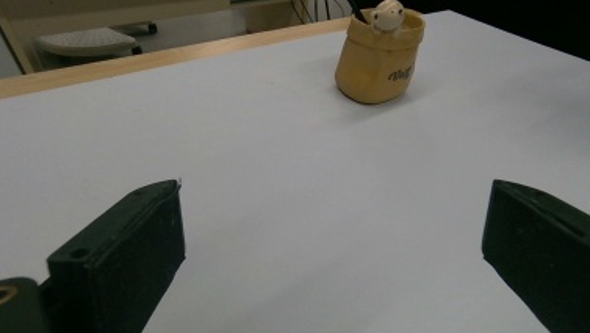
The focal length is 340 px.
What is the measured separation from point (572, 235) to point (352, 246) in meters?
0.165

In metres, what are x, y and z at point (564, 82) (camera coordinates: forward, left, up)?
(0.440, -0.351, 0.110)

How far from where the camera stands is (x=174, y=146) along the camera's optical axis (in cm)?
29.8

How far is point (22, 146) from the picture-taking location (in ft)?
0.937

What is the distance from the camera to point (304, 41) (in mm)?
495

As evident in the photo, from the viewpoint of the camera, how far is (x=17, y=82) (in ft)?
1.327

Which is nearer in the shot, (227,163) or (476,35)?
(227,163)

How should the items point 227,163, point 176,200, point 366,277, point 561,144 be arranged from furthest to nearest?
1. point 561,144
2. point 227,163
3. point 366,277
4. point 176,200

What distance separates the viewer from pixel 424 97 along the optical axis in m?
0.388

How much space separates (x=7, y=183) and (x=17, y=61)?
1.235 meters

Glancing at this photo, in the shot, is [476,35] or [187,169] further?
[476,35]

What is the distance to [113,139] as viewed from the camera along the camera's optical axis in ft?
0.982

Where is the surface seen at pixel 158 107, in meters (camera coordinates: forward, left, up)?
(0.344, 0.137, 0.060)

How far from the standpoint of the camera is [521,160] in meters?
0.308

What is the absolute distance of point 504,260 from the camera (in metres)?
0.087

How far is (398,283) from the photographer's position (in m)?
0.207

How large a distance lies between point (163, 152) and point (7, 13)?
1.264m

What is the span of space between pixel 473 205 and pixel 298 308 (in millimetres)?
162

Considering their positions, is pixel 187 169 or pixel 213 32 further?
pixel 213 32

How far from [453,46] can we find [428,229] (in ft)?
1.257

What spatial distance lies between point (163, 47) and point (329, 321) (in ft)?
6.659

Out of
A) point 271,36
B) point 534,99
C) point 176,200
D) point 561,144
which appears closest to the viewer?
point 176,200

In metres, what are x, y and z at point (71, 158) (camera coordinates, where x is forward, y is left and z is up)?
(0.278, 0.184, 0.006)
